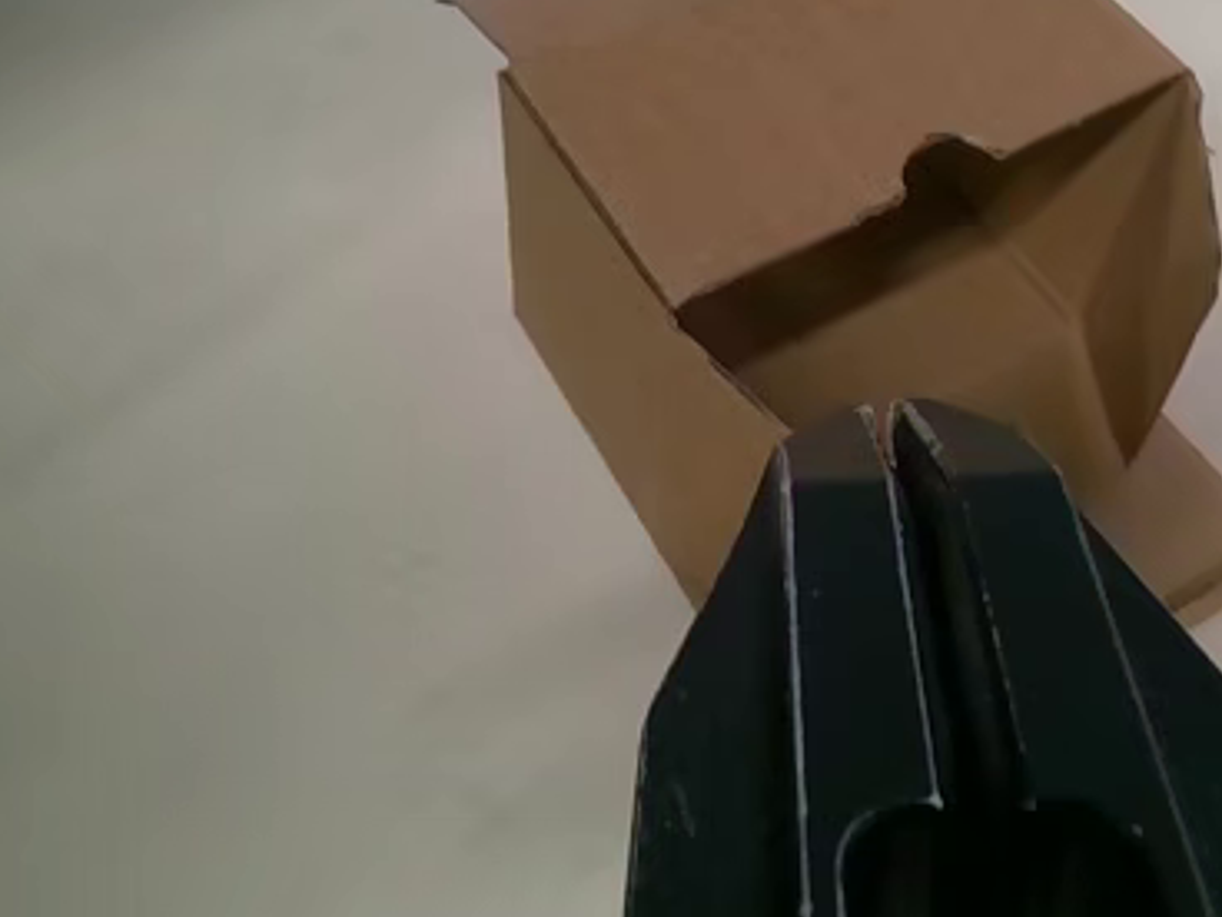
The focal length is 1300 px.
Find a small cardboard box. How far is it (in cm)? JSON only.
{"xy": [838, 144], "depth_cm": 20.8}
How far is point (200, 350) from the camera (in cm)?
26.4
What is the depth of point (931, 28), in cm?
22.4
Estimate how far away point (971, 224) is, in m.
0.271
